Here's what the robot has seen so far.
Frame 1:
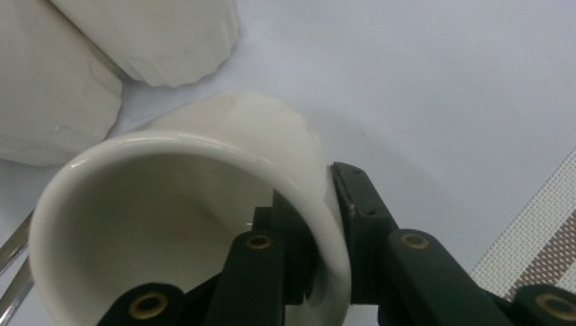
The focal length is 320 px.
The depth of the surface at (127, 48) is 116 millimetres.
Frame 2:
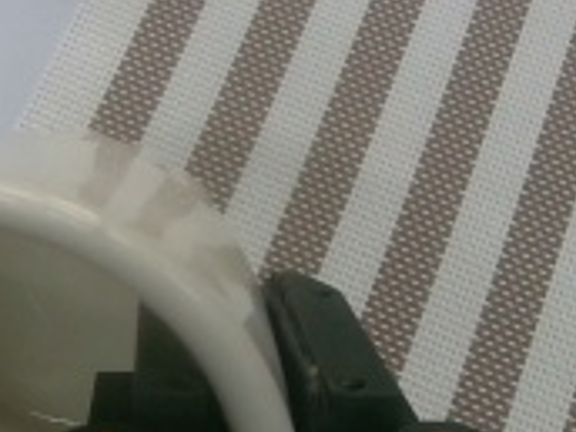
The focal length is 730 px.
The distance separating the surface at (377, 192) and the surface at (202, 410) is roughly 96 millimetres.
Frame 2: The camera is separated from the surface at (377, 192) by 161 millimetres.
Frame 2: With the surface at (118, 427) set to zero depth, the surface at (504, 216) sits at 94 millimetres.
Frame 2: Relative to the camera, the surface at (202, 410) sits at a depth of 73 millimetres.
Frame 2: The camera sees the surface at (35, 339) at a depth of 120 millimetres.
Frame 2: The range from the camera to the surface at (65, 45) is 159 millimetres.
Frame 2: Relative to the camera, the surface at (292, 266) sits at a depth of 152 millimetres.
